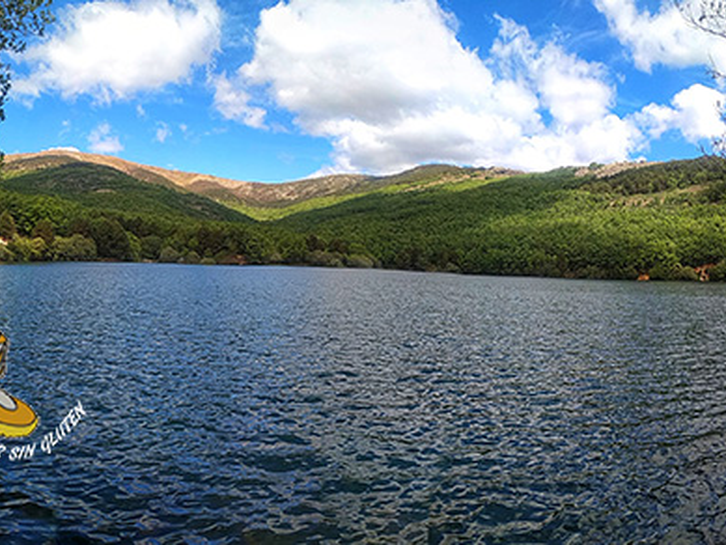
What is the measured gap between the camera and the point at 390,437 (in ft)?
59.2

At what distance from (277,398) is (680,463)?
14.6 m

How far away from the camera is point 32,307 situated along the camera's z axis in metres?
51.2

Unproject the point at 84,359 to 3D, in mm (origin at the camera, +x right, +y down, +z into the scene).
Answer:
(-13582, 4311, 29380)

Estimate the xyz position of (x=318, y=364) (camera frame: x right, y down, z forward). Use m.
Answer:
(-2.18, 4.79, 29.29)

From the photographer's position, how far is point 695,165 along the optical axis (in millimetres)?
14241

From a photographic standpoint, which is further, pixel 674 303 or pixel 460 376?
pixel 674 303

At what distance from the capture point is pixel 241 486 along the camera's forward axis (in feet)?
46.8

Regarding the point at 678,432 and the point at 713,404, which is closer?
the point at 678,432

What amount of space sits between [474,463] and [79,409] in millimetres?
13838

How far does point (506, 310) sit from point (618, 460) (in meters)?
45.1

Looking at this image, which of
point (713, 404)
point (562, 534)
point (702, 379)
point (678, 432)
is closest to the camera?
point (562, 534)

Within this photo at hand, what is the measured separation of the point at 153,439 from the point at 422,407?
942 cm

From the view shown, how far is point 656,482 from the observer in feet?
46.6

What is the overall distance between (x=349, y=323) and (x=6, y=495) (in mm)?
32964

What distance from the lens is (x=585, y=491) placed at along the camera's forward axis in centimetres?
1376

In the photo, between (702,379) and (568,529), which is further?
(702,379)

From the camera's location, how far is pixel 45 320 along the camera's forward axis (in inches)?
1704

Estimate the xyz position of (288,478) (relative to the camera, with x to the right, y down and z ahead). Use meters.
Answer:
(-1.86, 5.34, 14.71)

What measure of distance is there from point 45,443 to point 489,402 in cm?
1519

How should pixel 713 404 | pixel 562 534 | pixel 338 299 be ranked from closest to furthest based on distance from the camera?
pixel 562 534
pixel 713 404
pixel 338 299

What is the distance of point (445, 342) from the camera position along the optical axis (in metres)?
37.3

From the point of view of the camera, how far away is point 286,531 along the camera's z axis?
470 inches
